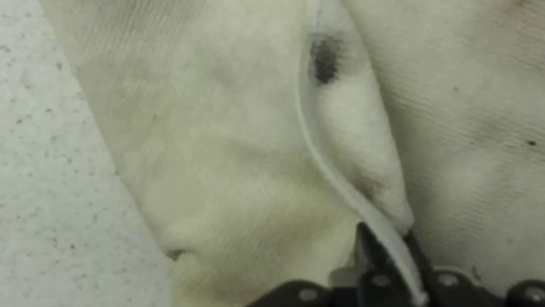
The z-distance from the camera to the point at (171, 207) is 203 millimeters.
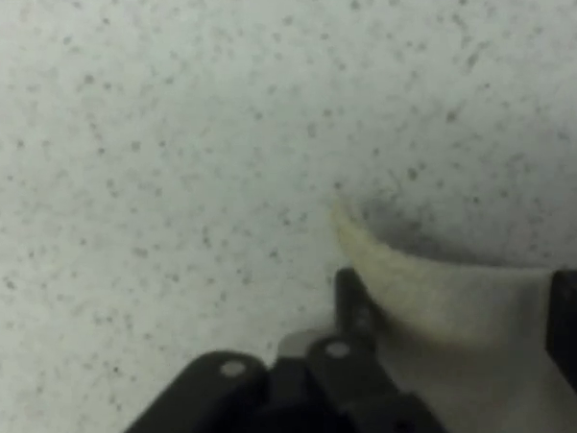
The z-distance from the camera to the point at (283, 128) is 158 millimeters.
